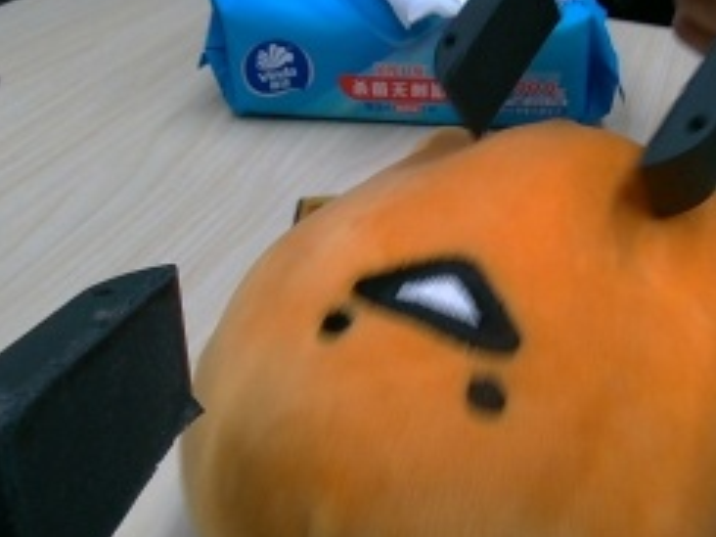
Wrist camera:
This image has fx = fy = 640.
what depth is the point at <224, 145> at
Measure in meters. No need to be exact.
0.33 m
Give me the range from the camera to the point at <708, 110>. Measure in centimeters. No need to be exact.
11 cm
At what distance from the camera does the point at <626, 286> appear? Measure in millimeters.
112 mm
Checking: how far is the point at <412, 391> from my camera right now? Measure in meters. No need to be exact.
0.09 m
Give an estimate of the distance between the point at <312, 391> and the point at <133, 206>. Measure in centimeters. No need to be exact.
23 cm
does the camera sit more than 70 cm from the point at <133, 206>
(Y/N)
N
